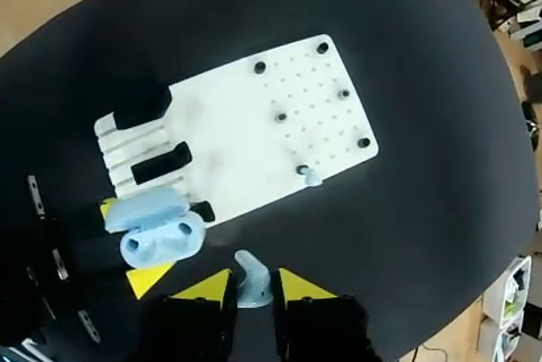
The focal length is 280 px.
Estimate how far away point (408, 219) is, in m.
0.325
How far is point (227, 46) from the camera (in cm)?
29.5
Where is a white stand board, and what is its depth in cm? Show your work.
Position in the image: (256, 116)
Opposite edges: (208, 71), (262, 206)
Apparent size = sqrt((262 - 208)^2 + (206 - 71)^2) = 145 px
Physical size: about 15.8 cm
Depth = focal length * physical size / apparent size = 280 * 15.8 / 145 = 30.5 cm
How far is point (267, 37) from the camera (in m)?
0.300
